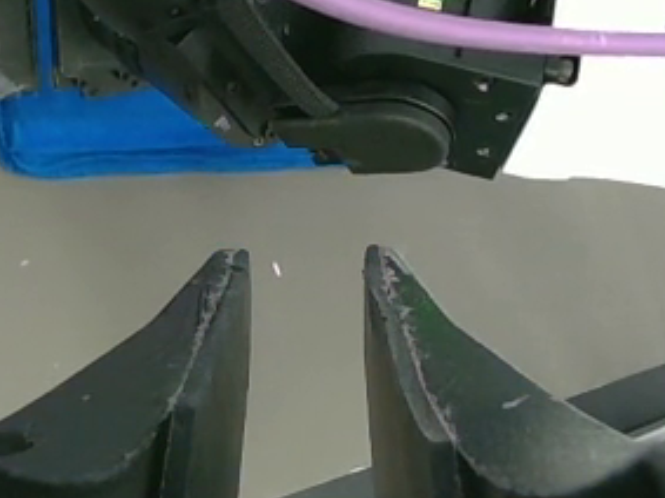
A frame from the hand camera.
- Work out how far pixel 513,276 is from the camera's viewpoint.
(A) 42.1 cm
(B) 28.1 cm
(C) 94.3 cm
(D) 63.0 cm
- D
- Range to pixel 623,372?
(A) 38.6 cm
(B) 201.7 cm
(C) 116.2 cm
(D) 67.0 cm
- D
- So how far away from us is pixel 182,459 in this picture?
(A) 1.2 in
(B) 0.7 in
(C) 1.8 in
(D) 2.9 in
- D
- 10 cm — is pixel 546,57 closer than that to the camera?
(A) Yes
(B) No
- B
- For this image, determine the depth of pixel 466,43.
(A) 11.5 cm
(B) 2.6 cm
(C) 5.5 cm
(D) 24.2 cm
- D
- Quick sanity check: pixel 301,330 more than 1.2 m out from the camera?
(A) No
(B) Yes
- A
